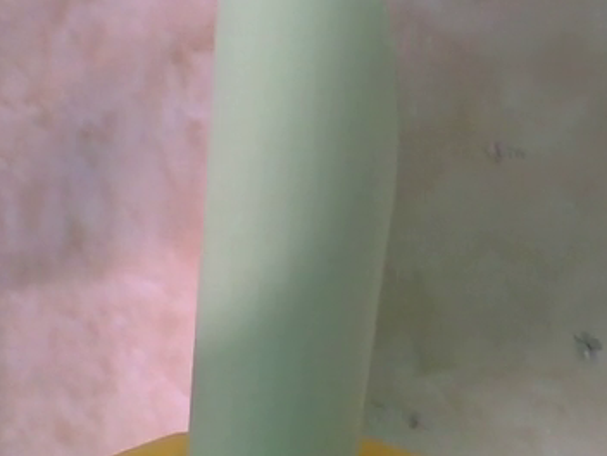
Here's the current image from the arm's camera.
| the surface at (550,135) distance to camera | 0.177 metres |
| depth difference (the surface at (47,151) farther than the paper near (285,220)) | 0.345 metres |
| camera range to the surface at (156,253) | 0.311 metres |
| the surface at (561,109) distance from lens | 0.175 metres |
| distance camera to the surface at (338,125) | 0.063 metres |
| foreground pick, the surface at (109,322) vs the surface at (433,373) | the surface at (433,373) |
| the surface at (561,109) ↔ the paper near (285,220) distance | 0.134 metres |
